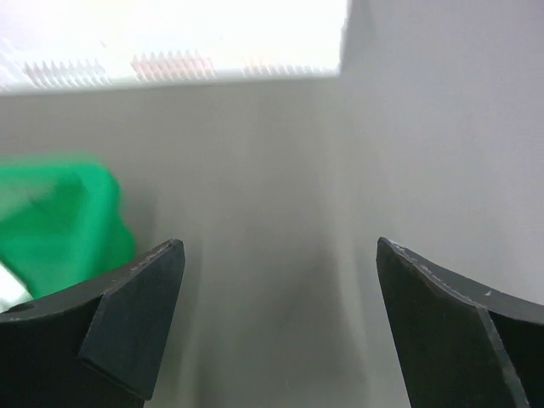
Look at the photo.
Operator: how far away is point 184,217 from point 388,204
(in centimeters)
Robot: approximately 12.6 centimeters
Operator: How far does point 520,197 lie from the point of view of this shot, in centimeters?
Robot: approximately 20.0 centimeters
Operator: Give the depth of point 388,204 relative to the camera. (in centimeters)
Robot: approximately 20.3 centimeters
